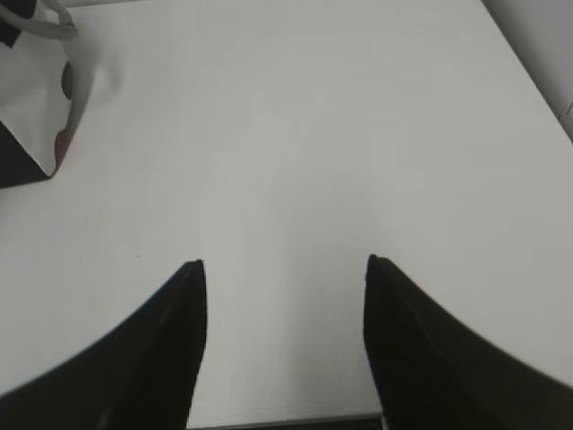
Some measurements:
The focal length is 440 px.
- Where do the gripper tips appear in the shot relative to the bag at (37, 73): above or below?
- The gripper tips appear below the bag at (37, 73) in the shot.
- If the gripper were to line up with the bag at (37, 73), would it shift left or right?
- I'm going with left.
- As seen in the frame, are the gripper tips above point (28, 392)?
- Yes.
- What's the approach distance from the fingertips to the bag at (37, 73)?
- I'd say 36.1 centimetres.
